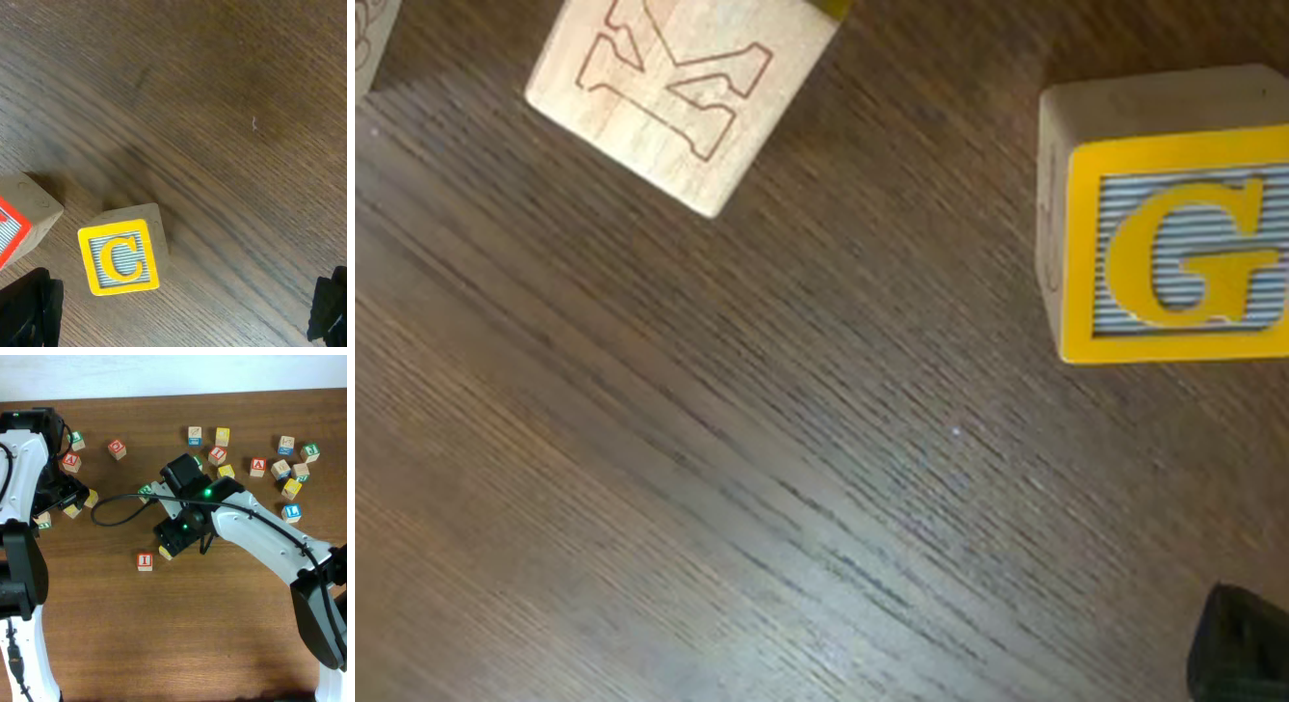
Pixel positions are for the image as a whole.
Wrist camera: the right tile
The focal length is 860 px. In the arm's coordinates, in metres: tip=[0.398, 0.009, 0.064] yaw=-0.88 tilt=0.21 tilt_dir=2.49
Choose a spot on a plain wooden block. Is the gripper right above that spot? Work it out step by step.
Plain wooden block: at (684, 40)
Going straight down, the gripper lands at: (794, 355)
Error right in the image ≈ -0.013 m
Error up in the image ≈ 0.059 m
Image right, in the arm's axes = (cos(yaw), sin(yaw)) = (cos(-0.88), sin(-0.88)) = (0.637, -0.771)
Image up, in the arm's axes = (-sin(yaw), cos(yaw)) = (0.771, 0.637)
Move = error right * image right + error up * image up = -0.013 * (0.637, -0.771) + 0.059 * (0.771, 0.637) = (0.037, 0.048) m
New position = tip + move = (0.398, 0.009) + (0.037, 0.048) = (0.435, 0.057) m
Length of the move = sqrt(0.037^2 + 0.048^2) = 0.061 m
Lined up (within 0.02 m)? 0.061 >= 0.02, so no
